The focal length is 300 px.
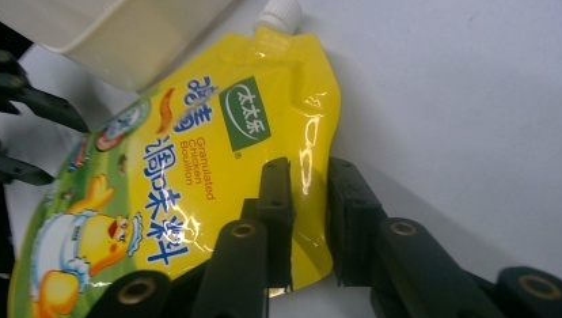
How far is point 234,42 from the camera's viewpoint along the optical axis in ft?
0.558

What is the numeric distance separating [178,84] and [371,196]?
14.3 cm

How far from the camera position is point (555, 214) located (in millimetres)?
88

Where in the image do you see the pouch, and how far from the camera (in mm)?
[198, 154], 136 mm

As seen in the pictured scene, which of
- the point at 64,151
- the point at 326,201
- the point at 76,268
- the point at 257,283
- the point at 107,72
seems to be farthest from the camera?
the point at 64,151

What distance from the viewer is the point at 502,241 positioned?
0.299 feet

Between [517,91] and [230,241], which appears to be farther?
[517,91]

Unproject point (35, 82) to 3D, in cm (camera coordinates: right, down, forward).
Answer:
(-25.8, -8.1, 30.9)

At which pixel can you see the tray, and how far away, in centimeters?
(122, 31), 16.8 centimeters

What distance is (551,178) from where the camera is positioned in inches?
3.64

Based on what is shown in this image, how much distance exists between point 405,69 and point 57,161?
25.1 cm

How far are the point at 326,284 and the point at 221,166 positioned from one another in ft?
0.210

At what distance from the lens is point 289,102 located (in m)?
0.109

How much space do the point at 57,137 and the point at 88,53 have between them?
0.112 meters

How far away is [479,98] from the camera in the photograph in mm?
112

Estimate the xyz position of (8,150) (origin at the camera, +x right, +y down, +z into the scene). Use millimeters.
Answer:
(-253, -8, 273)

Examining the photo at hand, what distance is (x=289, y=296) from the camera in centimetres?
11.2

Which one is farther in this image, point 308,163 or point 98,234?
point 98,234

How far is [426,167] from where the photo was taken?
11.0 cm
